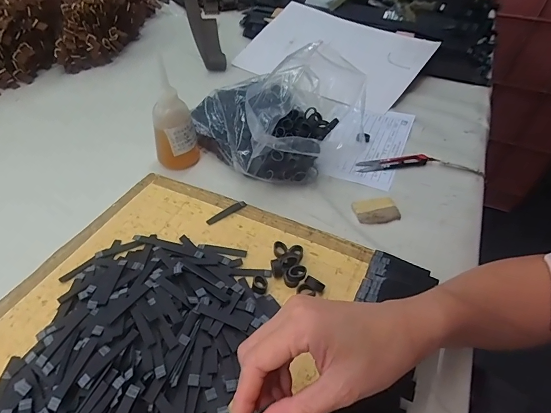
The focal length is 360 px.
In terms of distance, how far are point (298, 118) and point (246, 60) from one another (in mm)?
439

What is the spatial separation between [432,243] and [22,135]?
0.663 meters

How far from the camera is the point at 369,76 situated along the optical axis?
817 mm

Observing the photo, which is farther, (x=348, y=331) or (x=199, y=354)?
(x=199, y=354)

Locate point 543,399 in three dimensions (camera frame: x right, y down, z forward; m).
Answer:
(0.315, 0.229, 0.458)

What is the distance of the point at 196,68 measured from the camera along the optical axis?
32.40 inches

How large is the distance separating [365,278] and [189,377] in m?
0.208

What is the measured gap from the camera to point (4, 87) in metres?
0.716

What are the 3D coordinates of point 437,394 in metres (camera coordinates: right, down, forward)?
(0.139, 0.163, 0.327)

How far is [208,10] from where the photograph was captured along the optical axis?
1.065 meters

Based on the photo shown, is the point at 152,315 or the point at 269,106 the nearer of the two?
the point at 152,315

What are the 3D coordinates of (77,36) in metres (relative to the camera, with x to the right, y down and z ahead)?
(-0.436, -0.374, 0.756)

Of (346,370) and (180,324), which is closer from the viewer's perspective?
(346,370)

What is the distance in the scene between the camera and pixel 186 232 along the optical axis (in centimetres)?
44.3

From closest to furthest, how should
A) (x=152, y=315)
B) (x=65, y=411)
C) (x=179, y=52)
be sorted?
(x=65, y=411), (x=152, y=315), (x=179, y=52)

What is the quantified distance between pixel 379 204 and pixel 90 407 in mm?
396

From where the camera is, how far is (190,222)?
455 mm

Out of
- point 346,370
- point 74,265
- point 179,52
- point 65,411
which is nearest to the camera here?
point 346,370

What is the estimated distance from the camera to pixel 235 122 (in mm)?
533

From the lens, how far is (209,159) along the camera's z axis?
0.580m

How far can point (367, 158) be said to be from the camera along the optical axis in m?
0.589

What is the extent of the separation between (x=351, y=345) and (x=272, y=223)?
0.241 m

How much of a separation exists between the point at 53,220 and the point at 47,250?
0.164 ft
